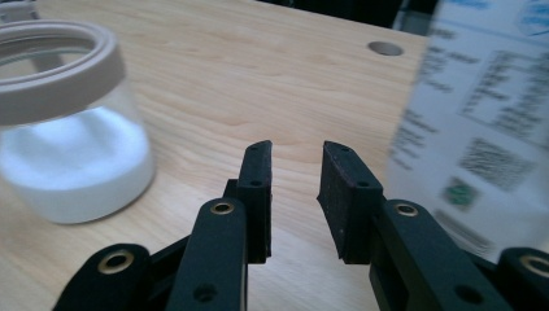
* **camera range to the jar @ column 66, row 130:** 146 millimeters
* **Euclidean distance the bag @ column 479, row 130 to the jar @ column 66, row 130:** 195 millimeters
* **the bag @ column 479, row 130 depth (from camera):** 114 millimeters
